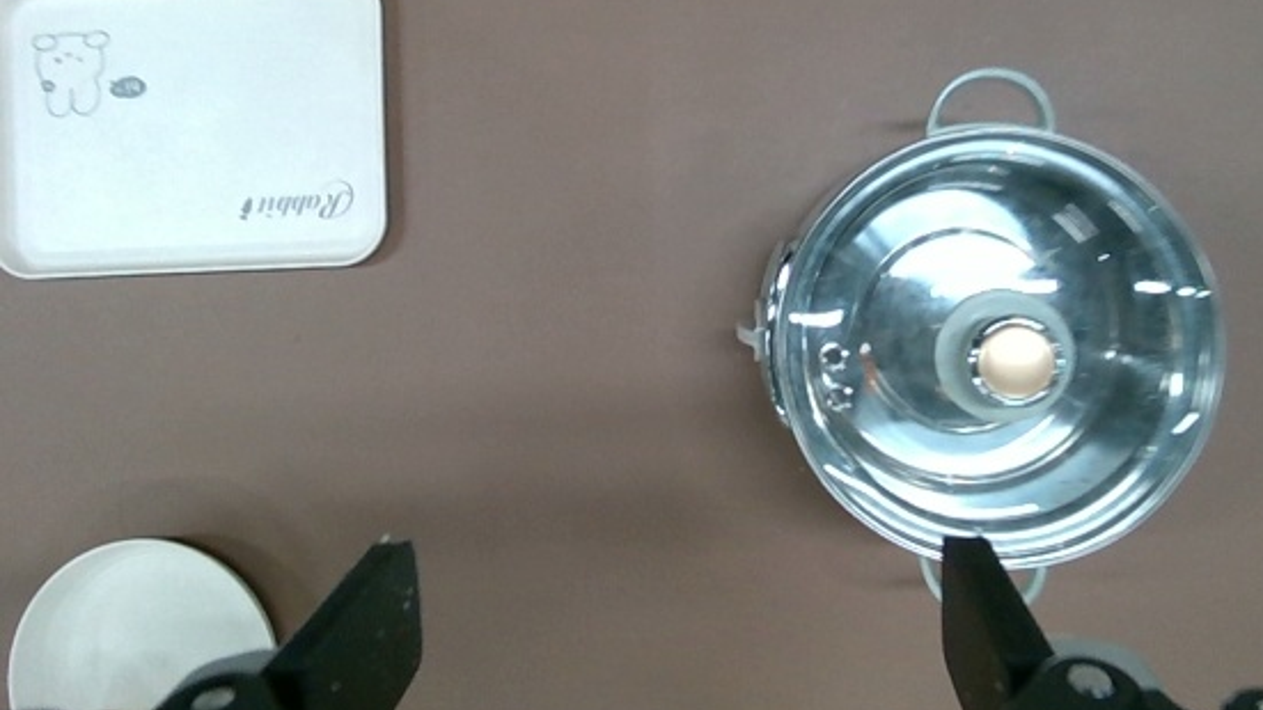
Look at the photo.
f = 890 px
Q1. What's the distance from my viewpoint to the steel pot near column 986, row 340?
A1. about 435 mm

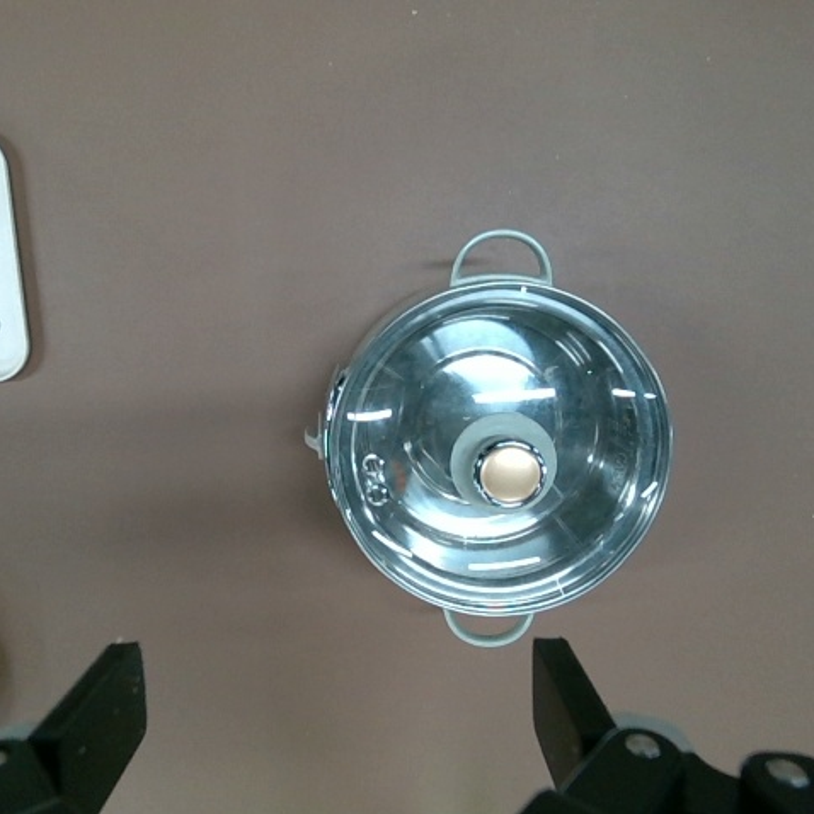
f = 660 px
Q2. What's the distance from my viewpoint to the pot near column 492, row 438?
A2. about 420 mm

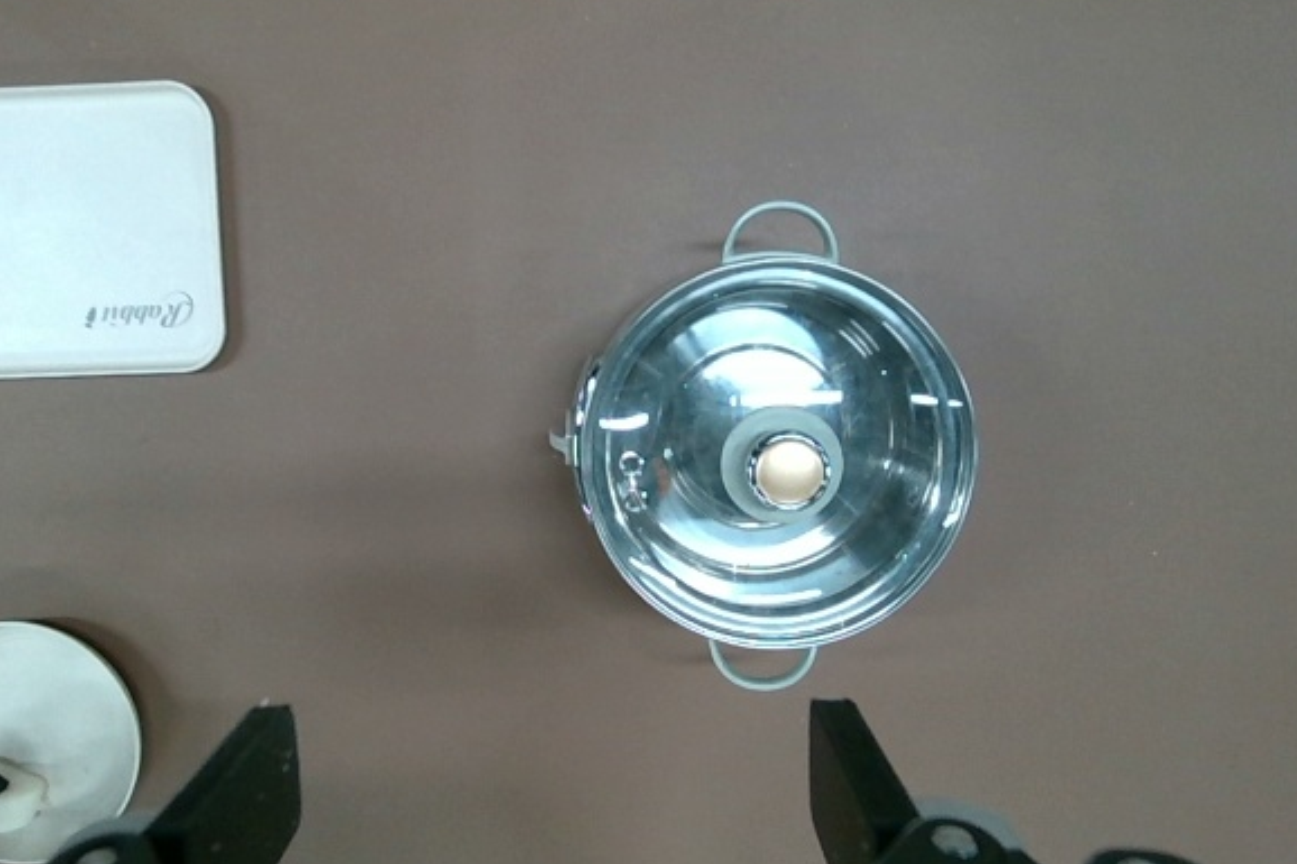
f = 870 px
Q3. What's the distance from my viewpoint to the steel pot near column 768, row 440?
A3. about 480 mm

